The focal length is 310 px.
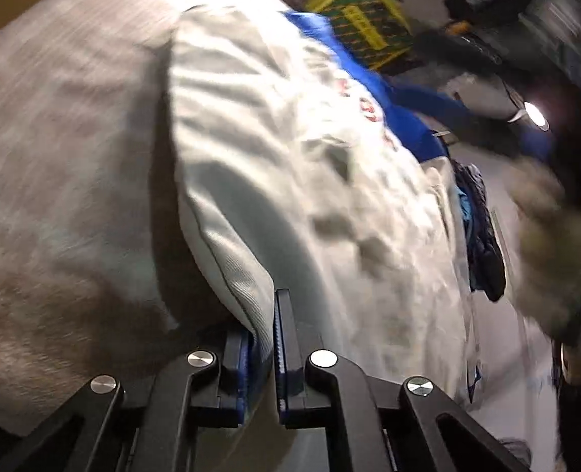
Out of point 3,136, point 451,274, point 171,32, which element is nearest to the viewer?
point 3,136

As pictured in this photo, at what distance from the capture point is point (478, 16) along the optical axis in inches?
25.61

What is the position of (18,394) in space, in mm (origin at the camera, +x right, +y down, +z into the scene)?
(-108, 68, 78)

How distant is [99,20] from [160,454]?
262mm

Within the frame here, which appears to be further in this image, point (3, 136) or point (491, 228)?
point (491, 228)

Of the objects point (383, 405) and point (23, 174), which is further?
point (23, 174)

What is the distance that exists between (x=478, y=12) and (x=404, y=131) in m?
0.580

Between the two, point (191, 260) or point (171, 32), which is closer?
point (191, 260)

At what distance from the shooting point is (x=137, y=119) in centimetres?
16.5

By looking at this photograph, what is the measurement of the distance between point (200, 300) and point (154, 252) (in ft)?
0.117

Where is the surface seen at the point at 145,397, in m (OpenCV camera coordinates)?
(-0.035, 0.041, 0.064)

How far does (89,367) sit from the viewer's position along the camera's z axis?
0.351ft

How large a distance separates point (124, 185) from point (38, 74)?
9.3 centimetres

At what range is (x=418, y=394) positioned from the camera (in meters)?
0.066

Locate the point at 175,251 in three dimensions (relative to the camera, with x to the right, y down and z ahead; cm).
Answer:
(-6.1, 0.8, 15.9)

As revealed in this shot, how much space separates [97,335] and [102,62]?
0.555ft

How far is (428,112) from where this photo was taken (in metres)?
0.169

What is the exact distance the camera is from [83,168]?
0.132 metres

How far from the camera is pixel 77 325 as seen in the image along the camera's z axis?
0.361 feet

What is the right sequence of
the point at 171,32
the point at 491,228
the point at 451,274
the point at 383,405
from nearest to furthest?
the point at 383,405 < the point at 171,32 < the point at 451,274 < the point at 491,228

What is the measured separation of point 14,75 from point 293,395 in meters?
0.207

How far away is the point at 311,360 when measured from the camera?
0.079 metres

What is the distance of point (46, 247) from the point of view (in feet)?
0.358
